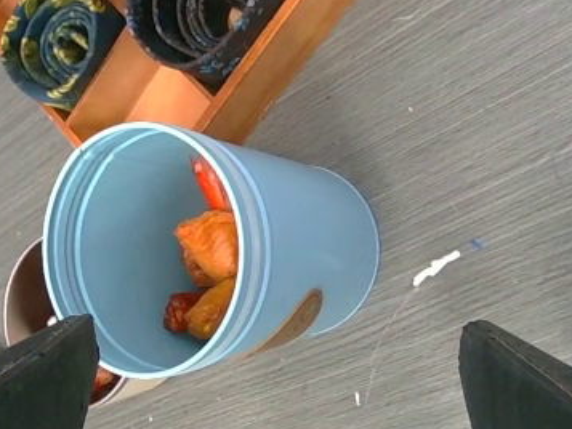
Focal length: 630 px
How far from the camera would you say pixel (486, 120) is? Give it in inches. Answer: About 13.7in from the camera.
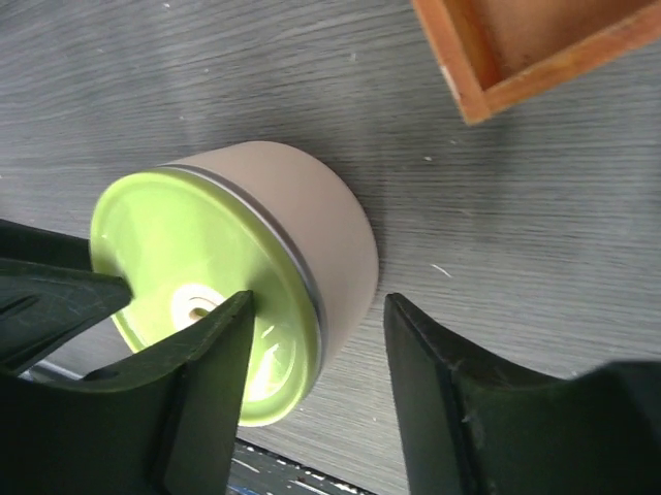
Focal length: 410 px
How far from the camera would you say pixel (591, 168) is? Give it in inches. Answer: About 5.5in from the camera.
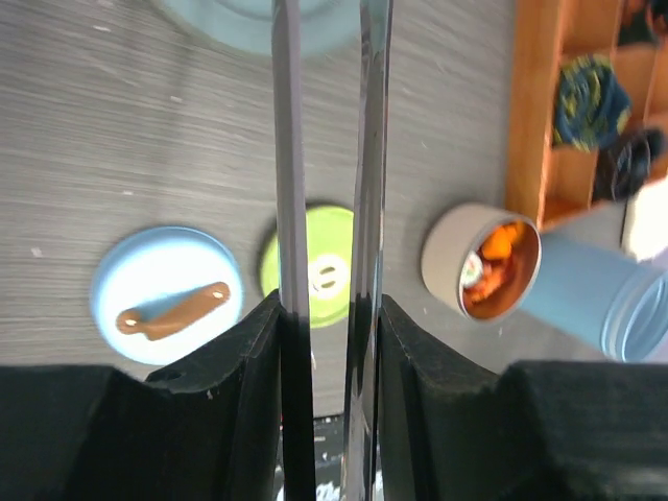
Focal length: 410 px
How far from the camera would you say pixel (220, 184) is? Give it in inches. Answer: About 12.3in from the camera.
